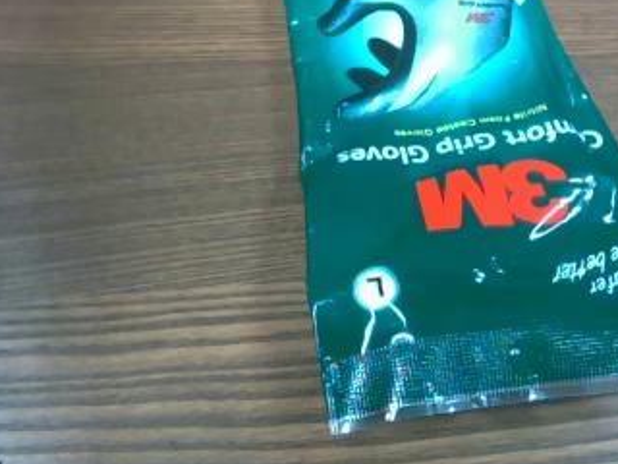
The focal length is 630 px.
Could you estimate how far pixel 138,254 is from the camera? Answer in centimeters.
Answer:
24.6 cm
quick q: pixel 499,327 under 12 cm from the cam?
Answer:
No
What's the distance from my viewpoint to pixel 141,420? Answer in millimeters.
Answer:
214 mm
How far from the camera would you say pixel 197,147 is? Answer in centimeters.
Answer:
27.5 cm
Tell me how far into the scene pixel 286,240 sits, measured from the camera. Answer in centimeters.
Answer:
25.2 cm
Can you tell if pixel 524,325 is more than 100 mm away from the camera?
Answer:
Yes
